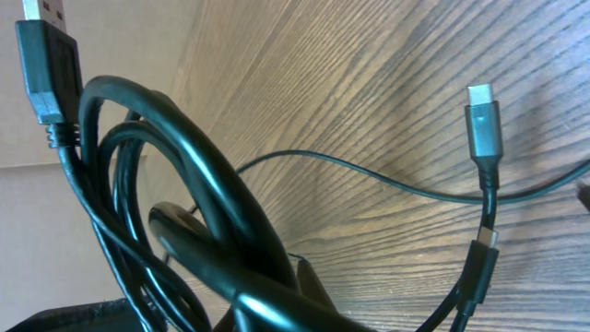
Robot: what's my move to the plug located at (x=48, y=47) in my own frame, on all axes in inches? A rough figure will do. Number only. Use signs: + is right and up and forward.
[-5, 2, 3]
